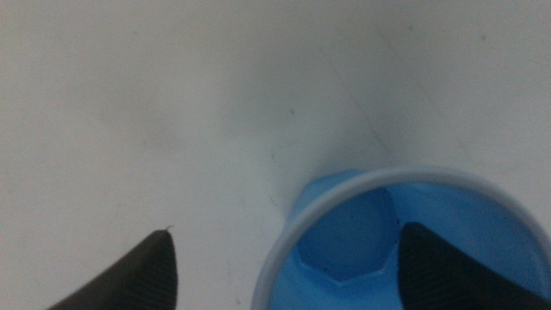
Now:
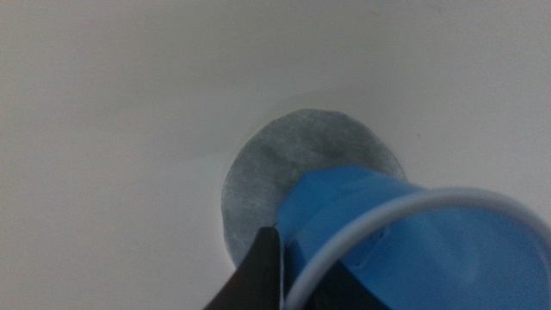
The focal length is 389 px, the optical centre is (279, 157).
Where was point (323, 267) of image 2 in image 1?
on the gripper
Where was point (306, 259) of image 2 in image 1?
on the gripper
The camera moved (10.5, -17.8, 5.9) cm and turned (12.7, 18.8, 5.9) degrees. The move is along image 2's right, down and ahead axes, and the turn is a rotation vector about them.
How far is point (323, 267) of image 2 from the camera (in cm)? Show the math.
Match in image 1: it moves with the camera, so can't triangulate
Depth by eye ≈ 8.9 cm
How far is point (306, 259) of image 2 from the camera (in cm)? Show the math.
Match in image 1: it moves with the camera, so can't triangulate
Depth by eye ≈ 9.3 cm
